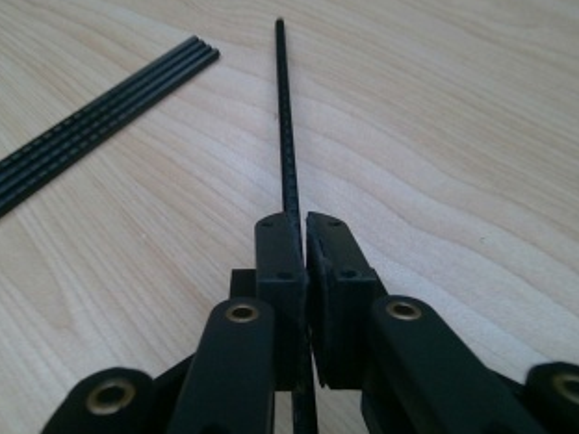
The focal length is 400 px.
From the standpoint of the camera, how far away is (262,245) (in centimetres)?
8.9

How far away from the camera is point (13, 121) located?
6.68 inches

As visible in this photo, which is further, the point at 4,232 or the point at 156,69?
the point at 156,69

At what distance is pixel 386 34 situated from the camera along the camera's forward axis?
19.4cm

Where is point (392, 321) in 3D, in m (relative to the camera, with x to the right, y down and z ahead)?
(0.017, 0.018, 0.069)

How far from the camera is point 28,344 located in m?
0.125

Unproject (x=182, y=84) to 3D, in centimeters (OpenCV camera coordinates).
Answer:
(-4.8, -6.0, 17.9)

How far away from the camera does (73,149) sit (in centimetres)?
15.9

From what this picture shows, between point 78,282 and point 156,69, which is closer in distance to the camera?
point 78,282

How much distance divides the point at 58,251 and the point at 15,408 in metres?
0.052

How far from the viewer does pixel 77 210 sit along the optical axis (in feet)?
0.488

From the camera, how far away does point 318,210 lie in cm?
14.9

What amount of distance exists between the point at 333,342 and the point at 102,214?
109mm

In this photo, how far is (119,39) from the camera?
7.65 inches

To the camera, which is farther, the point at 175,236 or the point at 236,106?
the point at 236,106

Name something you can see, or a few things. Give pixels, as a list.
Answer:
- rod (284, 114)

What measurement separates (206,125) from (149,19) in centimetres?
8.0

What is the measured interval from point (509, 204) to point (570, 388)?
0.107 metres
